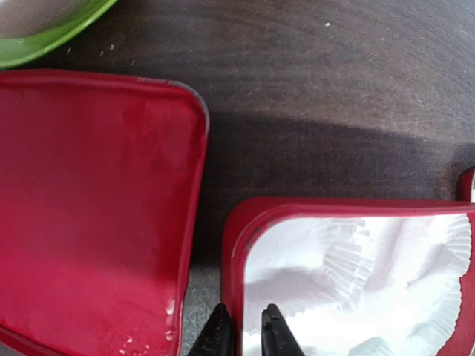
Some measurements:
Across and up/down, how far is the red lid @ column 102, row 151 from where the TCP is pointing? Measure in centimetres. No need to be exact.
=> left 8 cm; up 5 cm
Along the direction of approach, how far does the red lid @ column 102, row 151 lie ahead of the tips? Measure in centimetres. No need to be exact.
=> 5 cm
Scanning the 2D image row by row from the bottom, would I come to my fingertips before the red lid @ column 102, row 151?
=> yes
